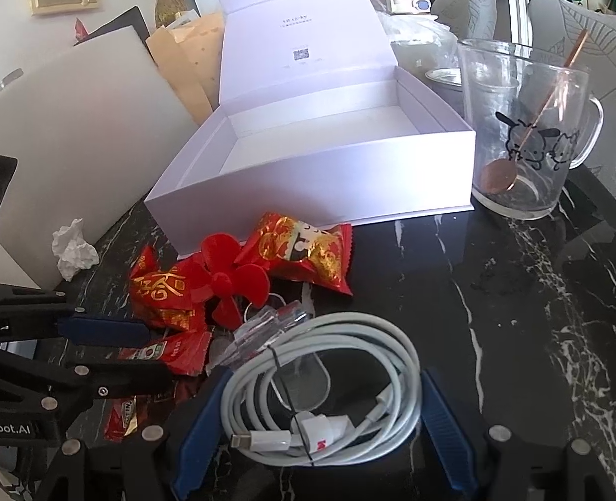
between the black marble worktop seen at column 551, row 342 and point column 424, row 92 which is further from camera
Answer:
Point column 424, row 92 is more distant.
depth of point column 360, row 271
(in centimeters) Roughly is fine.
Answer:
Close to 18 centimeters.
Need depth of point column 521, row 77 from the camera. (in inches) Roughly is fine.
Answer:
Roughly 4 inches from the viewpoint.
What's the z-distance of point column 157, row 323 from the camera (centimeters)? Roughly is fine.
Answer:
Somewhere near 18 centimeters.
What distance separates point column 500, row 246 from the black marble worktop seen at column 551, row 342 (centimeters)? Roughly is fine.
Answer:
About 7 centimeters.
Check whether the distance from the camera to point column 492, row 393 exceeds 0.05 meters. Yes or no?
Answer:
Yes
